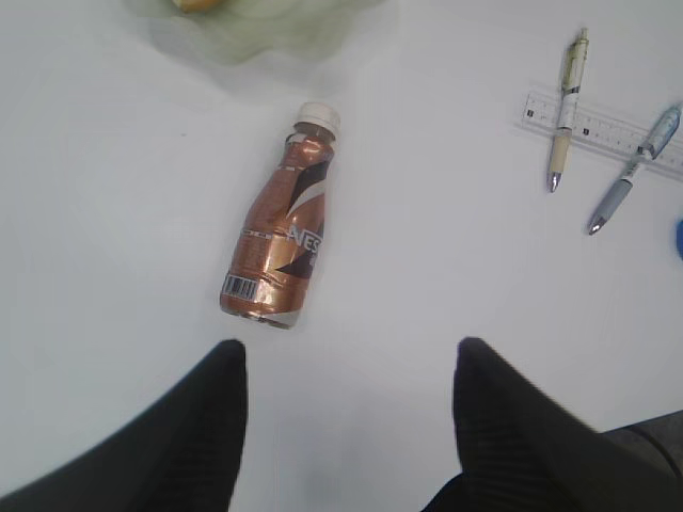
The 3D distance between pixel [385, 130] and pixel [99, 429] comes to 312 mm.
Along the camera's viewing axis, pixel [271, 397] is 396 mm out.
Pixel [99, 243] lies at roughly 394 mm from the camera.
